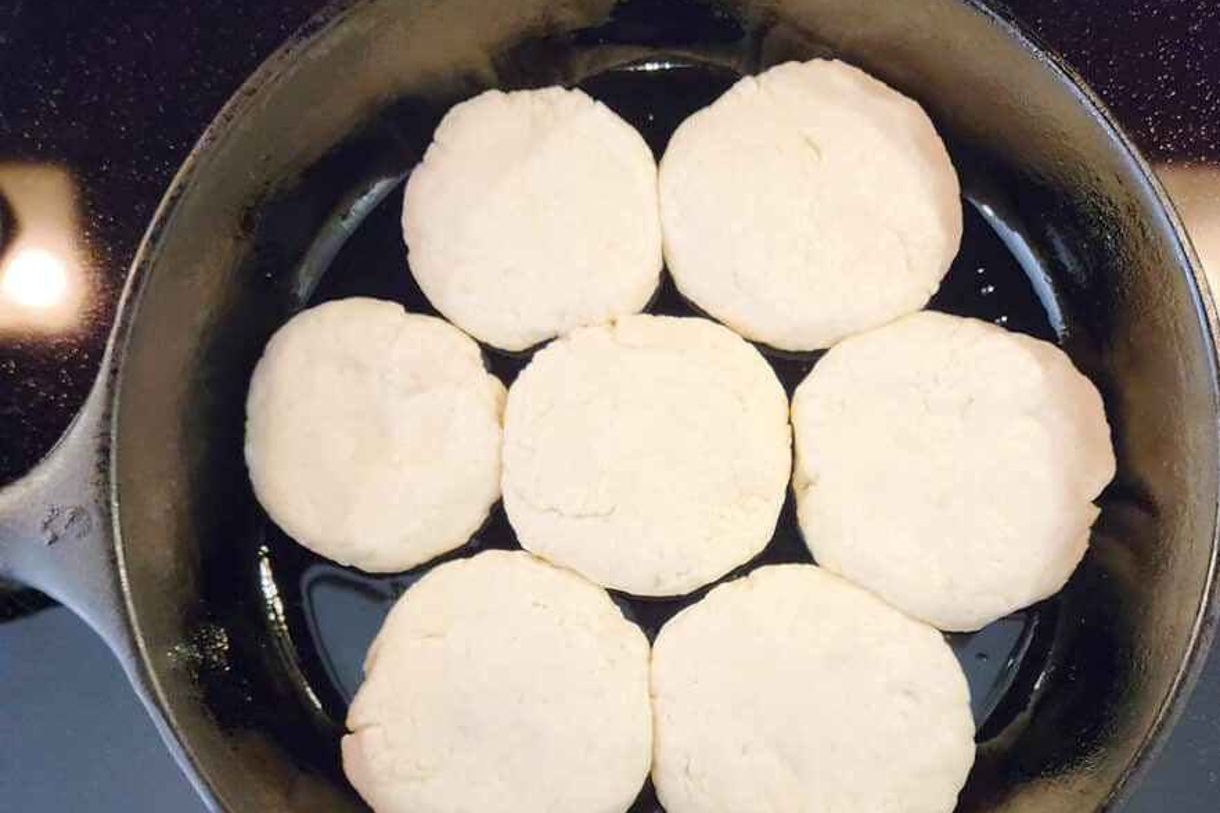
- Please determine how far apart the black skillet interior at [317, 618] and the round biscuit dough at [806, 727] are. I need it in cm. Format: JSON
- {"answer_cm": 12.2}
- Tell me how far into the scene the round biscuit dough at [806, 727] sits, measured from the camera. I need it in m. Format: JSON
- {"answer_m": 0.475}
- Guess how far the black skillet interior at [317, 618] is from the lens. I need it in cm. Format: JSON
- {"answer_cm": 50.1}
